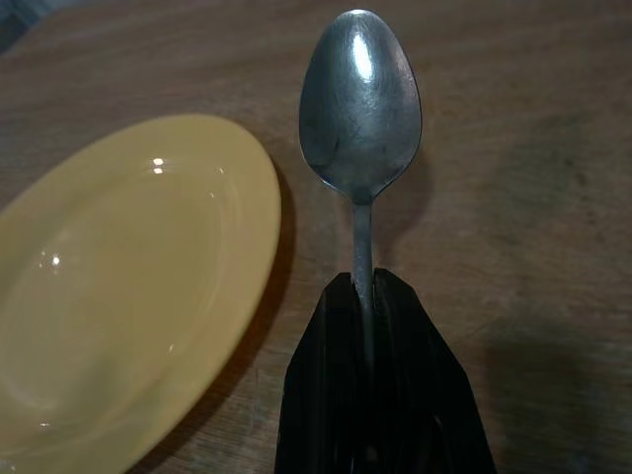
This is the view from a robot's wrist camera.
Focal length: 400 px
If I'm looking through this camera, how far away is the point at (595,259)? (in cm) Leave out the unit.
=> 13.2
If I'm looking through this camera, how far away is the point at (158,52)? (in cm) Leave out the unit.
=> 34.9
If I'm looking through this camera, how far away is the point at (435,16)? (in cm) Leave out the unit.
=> 23.6
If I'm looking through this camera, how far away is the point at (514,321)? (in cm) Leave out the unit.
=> 12.9
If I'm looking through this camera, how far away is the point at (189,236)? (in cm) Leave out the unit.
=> 19.4
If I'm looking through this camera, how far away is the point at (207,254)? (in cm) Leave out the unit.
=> 18.1
